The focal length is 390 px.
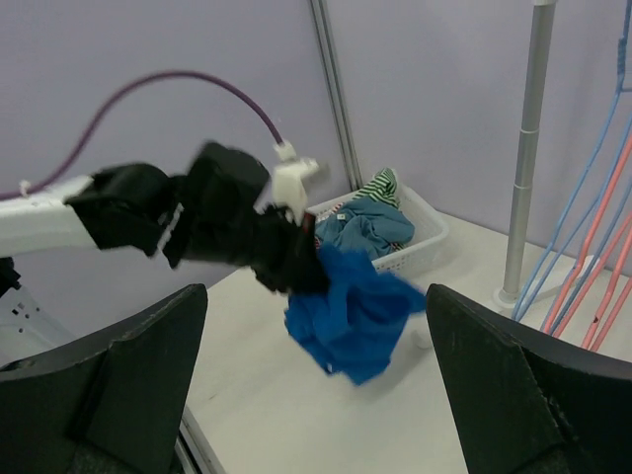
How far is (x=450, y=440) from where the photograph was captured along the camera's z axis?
1.731 ft

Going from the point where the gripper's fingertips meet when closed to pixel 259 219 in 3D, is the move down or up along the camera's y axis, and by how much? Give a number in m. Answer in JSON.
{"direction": "up", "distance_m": 0.042}

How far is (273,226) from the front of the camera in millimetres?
409

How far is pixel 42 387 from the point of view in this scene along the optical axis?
2.40 inches

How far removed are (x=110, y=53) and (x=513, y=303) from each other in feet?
2.72

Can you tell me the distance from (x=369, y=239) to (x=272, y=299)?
0.25 metres

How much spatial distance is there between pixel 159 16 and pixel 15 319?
0.57 metres

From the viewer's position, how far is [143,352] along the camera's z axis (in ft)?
0.31

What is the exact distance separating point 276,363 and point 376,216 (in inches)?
13.98

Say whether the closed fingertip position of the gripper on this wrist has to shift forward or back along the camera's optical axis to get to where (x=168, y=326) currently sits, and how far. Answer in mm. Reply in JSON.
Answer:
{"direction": "back", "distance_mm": 38}

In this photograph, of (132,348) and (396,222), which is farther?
(396,222)

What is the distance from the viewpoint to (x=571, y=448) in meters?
0.07

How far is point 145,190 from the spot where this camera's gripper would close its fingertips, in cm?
25.4

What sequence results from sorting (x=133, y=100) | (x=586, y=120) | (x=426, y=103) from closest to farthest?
(x=586, y=120) < (x=133, y=100) < (x=426, y=103)

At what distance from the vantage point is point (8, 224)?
0.34m

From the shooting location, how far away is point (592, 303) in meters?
0.65

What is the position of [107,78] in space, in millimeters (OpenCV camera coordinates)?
(-385, -294, 692)

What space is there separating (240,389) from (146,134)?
1.719ft

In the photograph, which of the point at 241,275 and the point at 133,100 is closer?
the point at 133,100

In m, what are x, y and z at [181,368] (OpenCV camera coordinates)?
(-0.044, 0.040, 0.121)

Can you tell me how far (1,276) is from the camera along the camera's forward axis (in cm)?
44.1

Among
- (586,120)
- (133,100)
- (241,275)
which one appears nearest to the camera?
(586,120)

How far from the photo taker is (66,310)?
0.79 meters

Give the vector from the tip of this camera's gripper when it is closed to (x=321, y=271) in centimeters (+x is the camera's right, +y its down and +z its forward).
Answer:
(0.4, 1.6, 31.1)

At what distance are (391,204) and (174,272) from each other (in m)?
0.53

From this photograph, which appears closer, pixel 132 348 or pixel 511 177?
pixel 132 348

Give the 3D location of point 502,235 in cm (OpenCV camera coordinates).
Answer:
(39.4, -1.3, 83.2)
